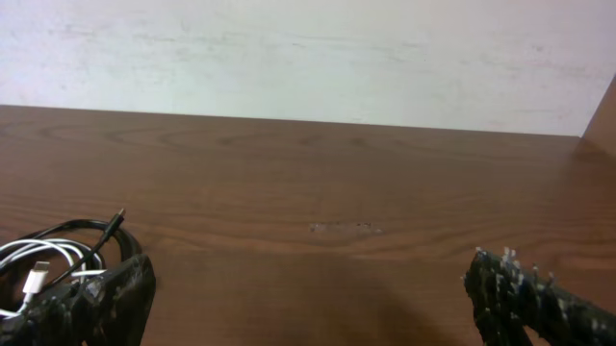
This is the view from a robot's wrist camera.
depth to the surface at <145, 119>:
585 mm
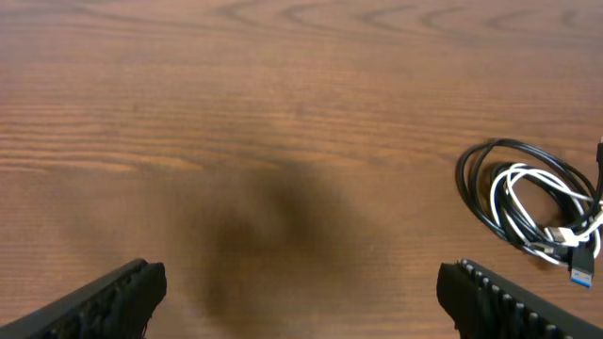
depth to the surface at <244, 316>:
228 mm
